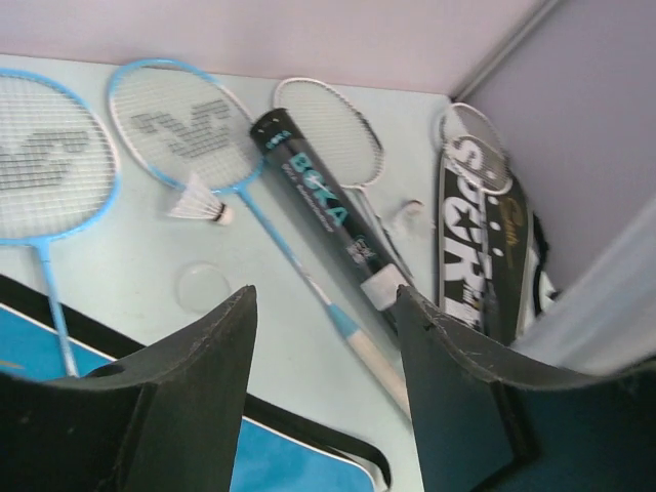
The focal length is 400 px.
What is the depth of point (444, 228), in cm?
71.1
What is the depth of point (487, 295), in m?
0.679
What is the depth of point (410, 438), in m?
0.518
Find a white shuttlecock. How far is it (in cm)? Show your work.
Location: (197, 204)
Edge pixels: (181, 194), (231, 221)
Apparent size = sqrt((231 - 181)**2 + (221 - 194)**2) = 57 px
True size ~ 7.3 cm
Depth = focal length * true size / apparent size = 400 * 7.3 / 57 = 51.2 cm
